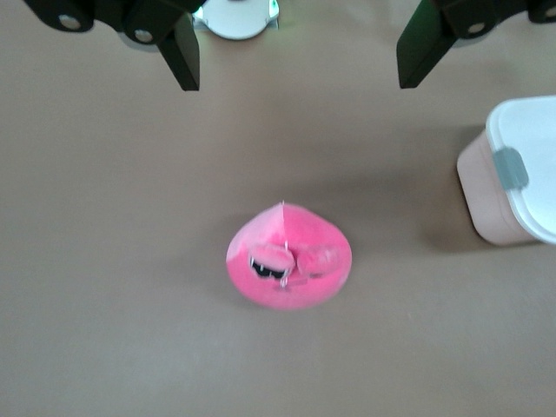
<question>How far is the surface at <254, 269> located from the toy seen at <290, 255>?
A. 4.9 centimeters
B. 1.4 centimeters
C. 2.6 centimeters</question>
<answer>A</answer>
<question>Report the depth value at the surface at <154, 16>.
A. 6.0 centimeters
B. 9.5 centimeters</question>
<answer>B</answer>
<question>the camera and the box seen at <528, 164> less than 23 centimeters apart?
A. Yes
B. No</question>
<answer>B</answer>
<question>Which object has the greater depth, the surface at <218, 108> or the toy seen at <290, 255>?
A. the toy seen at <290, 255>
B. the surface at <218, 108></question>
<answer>B</answer>
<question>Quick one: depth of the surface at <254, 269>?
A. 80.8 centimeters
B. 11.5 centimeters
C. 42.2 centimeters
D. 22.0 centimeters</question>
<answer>C</answer>
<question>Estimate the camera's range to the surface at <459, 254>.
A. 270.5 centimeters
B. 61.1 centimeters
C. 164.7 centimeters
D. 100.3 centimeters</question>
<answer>B</answer>
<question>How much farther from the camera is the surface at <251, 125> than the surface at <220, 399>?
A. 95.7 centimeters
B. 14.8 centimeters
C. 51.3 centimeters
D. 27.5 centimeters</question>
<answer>B</answer>
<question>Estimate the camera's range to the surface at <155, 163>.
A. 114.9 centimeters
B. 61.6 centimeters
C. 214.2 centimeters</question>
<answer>B</answer>
